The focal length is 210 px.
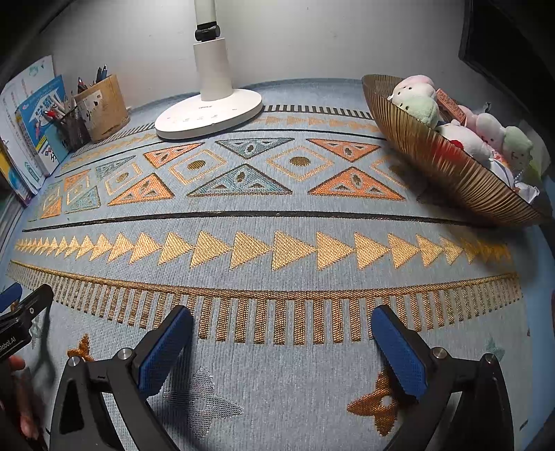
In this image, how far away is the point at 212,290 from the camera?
12.1 centimetres

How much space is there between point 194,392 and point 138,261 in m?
0.099

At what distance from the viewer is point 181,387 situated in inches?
3.52

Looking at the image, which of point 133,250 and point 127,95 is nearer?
point 133,250

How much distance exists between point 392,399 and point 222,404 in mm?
92

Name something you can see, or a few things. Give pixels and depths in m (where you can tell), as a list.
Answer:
- small plush toys (464,140)
- ribbed golden bowl (447,167): 0.108 m

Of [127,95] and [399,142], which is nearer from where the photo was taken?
[399,142]

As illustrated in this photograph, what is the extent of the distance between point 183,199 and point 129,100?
0.379m

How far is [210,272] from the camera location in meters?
0.128

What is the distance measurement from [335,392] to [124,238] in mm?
186

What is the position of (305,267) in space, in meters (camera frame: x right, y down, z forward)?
(0.015, 0.013, 0.129)

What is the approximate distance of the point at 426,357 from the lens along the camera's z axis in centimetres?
5.8

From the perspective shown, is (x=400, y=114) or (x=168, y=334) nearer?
(x=168, y=334)

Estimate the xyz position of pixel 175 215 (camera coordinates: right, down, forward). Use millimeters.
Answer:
(-84, -24, 154)

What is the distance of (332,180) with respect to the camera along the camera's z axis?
6.83 inches

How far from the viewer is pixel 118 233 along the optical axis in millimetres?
146

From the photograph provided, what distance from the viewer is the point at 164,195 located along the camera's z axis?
168 mm

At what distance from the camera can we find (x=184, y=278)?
0.125 metres
